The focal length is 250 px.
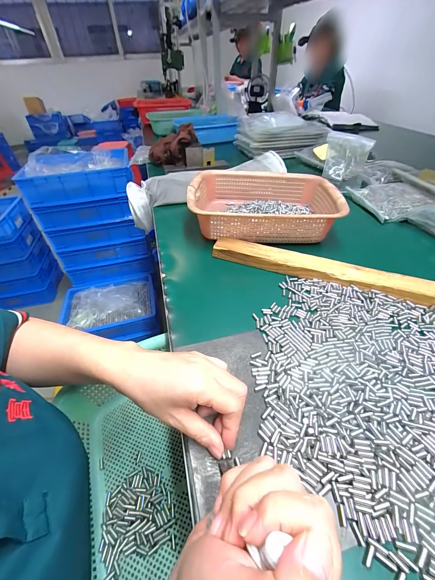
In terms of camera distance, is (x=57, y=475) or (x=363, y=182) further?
(x=363, y=182)

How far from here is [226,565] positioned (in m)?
0.115

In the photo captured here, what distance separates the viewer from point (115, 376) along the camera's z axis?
0.229 m

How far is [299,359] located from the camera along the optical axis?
296 mm

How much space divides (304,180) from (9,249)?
52.23 inches

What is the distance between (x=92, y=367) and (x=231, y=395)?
135mm

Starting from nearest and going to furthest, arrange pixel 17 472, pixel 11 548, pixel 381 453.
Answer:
pixel 11 548 → pixel 17 472 → pixel 381 453

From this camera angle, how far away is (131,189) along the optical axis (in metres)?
0.628

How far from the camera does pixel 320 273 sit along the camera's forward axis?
0.394 m

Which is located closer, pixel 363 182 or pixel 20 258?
pixel 363 182

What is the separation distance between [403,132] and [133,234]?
4.084ft

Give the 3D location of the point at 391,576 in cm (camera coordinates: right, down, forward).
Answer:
(12.1, 20.0, 17.4)

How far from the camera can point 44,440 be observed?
19.7 centimetres

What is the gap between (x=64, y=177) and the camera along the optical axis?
0.928m

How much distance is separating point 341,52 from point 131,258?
1.812 metres

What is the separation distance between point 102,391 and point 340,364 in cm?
33.6

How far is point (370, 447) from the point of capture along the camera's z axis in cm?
22.2

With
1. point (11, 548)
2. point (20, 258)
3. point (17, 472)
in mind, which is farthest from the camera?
point (20, 258)

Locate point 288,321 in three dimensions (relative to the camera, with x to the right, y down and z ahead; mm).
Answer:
(97, 43, 342)

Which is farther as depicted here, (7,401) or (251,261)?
(251,261)

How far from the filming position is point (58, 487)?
7.28 inches

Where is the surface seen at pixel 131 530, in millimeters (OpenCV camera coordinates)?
(-100, 279, 291)

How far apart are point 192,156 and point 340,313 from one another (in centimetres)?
69.6
